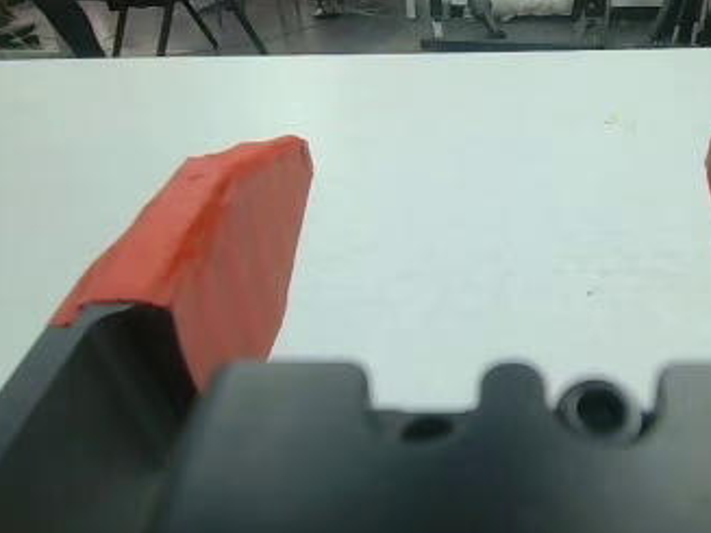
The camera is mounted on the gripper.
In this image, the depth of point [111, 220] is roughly 42.1 cm.
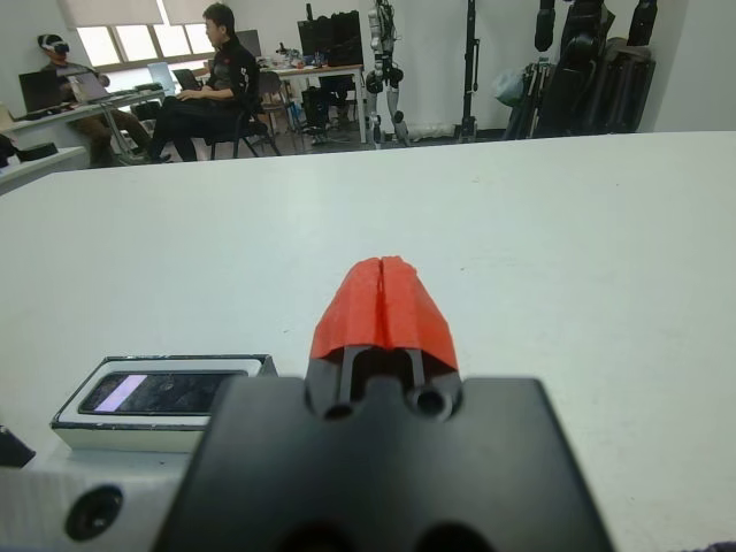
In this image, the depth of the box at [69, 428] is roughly 16.8 cm.
